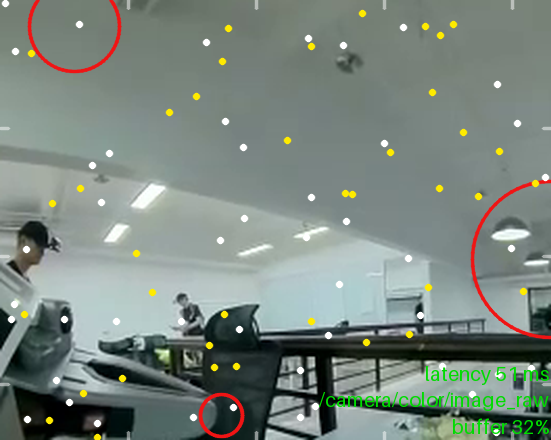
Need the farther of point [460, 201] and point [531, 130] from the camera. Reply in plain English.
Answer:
Given point [460, 201] and point [531, 130], the farther one from the lens is point [460, 201].
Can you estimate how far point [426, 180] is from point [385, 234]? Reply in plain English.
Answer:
The straight-line distance between point [385, 234] and point [426, 180] is 3.3 feet.
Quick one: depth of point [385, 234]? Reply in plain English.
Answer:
The depth of point [385, 234] is 13.8 feet.
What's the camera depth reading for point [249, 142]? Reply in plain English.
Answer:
In camera coordinates, point [249, 142] has a depth of 10.0 feet.
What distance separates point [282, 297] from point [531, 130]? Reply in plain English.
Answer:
The estimated distance from point [531, 130] to point [282, 297] is 17.8 feet.
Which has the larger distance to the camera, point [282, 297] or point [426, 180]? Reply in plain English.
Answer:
Comparing point [282, 297] with point [426, 180], the object at greater depth is point [282, 297].
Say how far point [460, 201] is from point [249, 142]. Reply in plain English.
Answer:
The vector from point [460, 201] to point [249, 142] has a length of 11.2 feet.
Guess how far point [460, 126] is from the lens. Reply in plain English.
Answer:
Along the camera's viewing axis, point [460, 126] is 10.8 feet out.
